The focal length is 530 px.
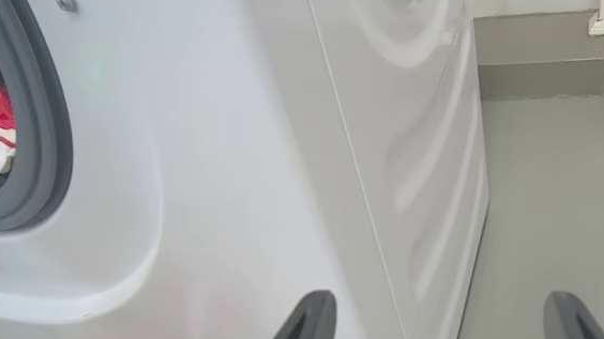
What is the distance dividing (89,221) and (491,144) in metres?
0.630

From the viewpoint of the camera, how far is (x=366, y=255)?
30.5cm

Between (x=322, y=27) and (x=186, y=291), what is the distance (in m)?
0.180

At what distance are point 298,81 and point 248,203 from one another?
0.218ft

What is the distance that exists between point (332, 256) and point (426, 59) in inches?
8.10

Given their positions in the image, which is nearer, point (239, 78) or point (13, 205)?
point (239, 78)

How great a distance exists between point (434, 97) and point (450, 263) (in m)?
0.163

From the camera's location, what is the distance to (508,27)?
0.969 metres

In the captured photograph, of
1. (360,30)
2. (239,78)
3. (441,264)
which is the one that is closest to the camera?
(239,78)

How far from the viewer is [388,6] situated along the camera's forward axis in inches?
12.94

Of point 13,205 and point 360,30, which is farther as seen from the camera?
point 13,205

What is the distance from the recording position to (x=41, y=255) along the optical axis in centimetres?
41.2

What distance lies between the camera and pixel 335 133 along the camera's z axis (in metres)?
0.269

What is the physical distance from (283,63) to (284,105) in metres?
0.017

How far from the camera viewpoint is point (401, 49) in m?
0.351

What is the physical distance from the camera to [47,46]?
287mm

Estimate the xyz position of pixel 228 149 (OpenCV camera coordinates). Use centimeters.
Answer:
(-3.2, -0.9, 24.9)

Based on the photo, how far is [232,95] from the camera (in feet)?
0.755

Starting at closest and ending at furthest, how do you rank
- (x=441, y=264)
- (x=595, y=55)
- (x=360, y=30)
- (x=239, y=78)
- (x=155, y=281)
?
(x=239, y=78)
(x=360, y=30)
(x=155, y=281)
(x=441, y=264)
(x=595, y=55)

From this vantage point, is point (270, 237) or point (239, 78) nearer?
point (239, 78)

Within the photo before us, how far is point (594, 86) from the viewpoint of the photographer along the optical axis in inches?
31.94

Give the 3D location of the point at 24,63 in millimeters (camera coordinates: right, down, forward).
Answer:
(-133, -51, 294)

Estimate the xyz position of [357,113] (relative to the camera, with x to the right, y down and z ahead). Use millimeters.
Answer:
(30, -30, 289)
